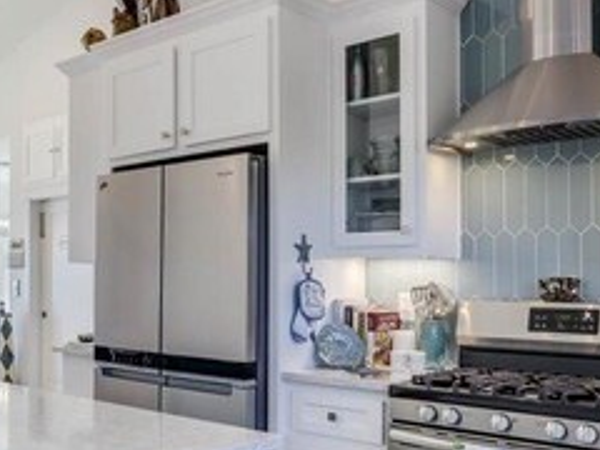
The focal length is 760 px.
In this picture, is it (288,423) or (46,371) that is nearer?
(288,423)

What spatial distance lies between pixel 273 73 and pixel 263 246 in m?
0.68

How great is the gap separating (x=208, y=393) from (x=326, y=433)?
1.63ft

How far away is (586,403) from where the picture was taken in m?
2.44

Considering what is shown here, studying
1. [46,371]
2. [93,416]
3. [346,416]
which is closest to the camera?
[93,416]

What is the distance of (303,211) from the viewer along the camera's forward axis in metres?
3.22

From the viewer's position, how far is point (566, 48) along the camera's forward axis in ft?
9.94

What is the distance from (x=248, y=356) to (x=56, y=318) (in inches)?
142

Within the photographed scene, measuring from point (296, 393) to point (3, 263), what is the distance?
8483mm

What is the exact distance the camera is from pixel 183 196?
3234 millimetres

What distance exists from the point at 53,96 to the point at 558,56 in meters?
4.27

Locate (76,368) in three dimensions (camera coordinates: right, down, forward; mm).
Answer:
(-1264, 818, 4135)

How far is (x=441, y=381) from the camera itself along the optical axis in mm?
2779

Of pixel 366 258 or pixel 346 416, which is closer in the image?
pixel 346 416

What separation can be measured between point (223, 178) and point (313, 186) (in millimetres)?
396

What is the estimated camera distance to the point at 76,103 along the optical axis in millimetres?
3960

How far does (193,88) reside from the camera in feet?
11.1

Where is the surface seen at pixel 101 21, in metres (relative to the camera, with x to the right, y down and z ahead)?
(-1.53, -1.56, 5.78)

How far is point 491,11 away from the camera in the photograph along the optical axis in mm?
3400

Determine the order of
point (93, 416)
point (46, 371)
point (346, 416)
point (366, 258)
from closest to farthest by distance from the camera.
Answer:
point (93, 416) → point (346, 416) → point (366, 258) → point (46, 371)

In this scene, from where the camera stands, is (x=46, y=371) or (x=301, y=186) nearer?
(x=301, y=186)

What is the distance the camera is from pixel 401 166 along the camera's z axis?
3236 mm

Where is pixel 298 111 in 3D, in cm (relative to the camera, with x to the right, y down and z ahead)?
(-3, -45, 322)
